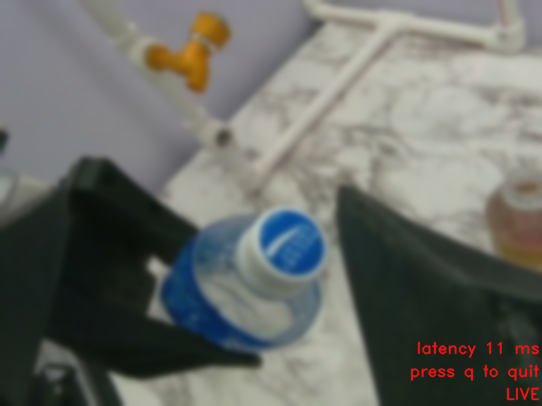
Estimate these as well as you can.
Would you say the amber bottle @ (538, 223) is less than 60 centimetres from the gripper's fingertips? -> Yes.
